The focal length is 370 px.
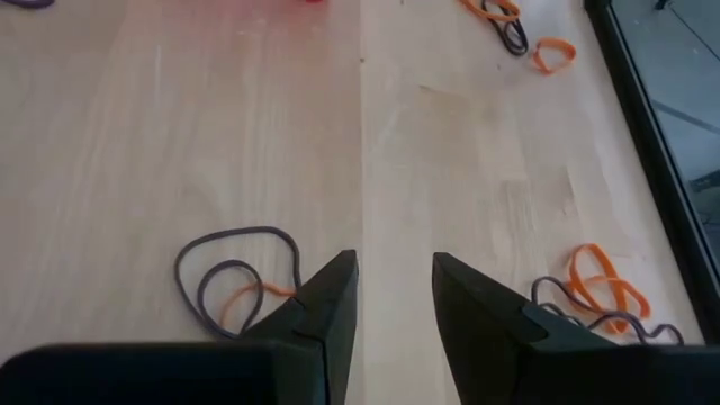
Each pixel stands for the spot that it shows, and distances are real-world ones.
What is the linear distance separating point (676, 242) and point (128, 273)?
1.362 feet

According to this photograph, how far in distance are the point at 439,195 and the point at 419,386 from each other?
0.115m

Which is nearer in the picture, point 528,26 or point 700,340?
point 700,340

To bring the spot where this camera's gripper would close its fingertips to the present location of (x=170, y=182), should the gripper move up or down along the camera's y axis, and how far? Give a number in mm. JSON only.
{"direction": "up", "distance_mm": 29}

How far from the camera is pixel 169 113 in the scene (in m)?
0.187

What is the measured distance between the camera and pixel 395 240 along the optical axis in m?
0.214

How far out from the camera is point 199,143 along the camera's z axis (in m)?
0.188

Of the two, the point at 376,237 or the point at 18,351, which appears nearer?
the point at 18,351

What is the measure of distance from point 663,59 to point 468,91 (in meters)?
3.502

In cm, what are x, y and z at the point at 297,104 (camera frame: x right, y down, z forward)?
(-4.0, -6.1, 22.2)

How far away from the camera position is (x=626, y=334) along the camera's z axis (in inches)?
10.22

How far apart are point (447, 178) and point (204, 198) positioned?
0.152 metres

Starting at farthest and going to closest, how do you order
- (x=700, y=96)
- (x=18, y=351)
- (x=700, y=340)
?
(x=700, y=96), (x=700, y=340), (x=18, y=351)

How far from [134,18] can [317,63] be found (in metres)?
0.105

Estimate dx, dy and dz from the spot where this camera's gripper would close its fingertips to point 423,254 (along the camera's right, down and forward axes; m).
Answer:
(0.025, 0.012, 0.109)

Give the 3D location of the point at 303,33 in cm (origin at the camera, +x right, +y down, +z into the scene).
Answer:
(-4.1, -11.5, 24.5)

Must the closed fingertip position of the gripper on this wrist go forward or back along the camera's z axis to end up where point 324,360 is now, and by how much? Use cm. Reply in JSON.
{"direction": "back", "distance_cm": 5.0}

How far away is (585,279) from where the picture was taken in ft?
0.868

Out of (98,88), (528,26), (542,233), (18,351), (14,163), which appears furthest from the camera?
(528,26)

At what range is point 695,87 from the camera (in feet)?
9.265

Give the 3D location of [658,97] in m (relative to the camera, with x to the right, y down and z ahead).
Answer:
(2.051, -0.744, 2.517)

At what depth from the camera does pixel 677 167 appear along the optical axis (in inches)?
13.47

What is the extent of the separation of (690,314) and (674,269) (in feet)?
0.124

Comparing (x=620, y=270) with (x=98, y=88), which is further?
(x=620, y=270)

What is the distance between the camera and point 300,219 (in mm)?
195

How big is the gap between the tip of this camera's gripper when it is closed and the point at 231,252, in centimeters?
9.9

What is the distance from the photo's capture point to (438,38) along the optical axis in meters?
0.302
